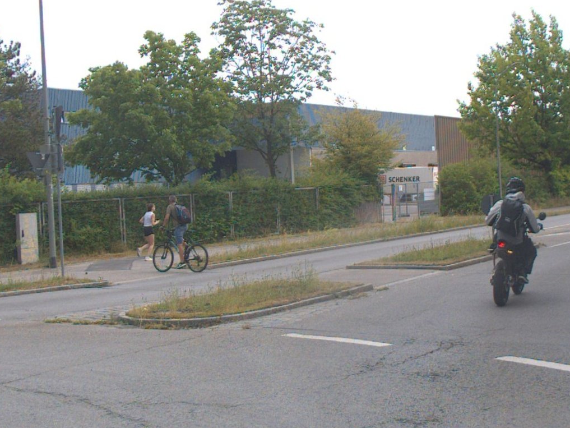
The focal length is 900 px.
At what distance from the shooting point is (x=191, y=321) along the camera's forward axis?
42.0ft

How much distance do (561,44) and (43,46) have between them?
40690 millimetres

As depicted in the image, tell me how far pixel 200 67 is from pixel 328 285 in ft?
61.4

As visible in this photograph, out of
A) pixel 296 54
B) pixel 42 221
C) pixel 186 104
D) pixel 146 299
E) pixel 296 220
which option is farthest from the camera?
pixel 296 54

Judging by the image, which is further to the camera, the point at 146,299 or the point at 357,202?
the point at 357,202

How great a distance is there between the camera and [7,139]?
47290mm

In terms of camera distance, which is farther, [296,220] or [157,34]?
[296,220]

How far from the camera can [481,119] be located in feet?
190

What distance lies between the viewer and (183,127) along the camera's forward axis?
32498 millimetres

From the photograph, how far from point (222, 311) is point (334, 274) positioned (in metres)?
5.85

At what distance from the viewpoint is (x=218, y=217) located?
108 feet

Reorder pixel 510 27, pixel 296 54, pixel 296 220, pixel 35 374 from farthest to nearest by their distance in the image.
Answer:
pixel 510 27
pixel 296 54
pixel 296 220
pixel 35 374

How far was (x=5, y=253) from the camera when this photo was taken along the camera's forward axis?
88.5 ft

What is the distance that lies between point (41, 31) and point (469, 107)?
3732 centimetres

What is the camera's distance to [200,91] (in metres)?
32.8

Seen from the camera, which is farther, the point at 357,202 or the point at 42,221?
the point at 357,202

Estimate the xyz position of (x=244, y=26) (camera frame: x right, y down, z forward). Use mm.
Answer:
(-1672, -7349, 37058)

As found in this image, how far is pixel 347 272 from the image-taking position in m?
19.3

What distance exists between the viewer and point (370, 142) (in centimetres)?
4230

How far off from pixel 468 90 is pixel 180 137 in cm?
3166

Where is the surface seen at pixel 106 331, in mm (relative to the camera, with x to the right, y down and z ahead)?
(-2464, 1546, 12415)

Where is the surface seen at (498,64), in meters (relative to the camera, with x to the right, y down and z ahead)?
(12.73, -8.50, 54.25)

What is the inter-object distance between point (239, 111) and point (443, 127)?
33078 mm
